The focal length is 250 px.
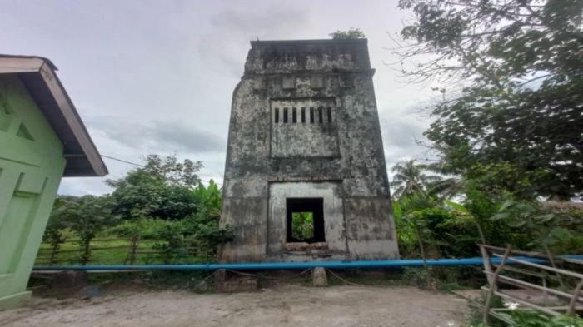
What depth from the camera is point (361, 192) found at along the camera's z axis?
281 inches

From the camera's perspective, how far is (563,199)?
3781 mm

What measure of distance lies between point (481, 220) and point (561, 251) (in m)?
1.82

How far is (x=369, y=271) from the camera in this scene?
632cm

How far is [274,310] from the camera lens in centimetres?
411

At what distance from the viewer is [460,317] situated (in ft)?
11.9

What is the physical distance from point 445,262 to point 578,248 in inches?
139

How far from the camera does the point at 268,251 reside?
671cm

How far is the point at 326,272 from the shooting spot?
6176 millimetres

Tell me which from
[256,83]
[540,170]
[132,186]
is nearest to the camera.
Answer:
[540,170]

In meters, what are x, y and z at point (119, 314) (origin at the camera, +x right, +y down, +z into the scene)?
(-2.76, 2.43, 4.02)

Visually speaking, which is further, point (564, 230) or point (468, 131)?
point (468, 131)

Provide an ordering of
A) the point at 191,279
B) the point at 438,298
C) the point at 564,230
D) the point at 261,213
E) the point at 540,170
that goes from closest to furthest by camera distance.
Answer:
the point at 564,230 < the point at 540,170 < the point at 438,298 < the point at 191,279 < the point at 261,213

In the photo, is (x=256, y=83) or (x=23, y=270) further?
(x=256, y=83)

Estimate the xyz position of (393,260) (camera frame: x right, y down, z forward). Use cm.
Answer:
(262, 248, 643)

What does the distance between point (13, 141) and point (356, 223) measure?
23.4 ft

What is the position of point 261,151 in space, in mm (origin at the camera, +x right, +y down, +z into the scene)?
(-902, -356, 7648)

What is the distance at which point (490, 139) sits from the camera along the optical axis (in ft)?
13.6

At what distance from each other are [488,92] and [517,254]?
2881mm

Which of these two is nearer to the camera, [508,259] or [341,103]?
[508,259]

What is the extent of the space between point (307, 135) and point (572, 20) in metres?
5.64

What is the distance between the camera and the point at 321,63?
8.69 meters

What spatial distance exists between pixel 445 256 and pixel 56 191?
30.1 ft
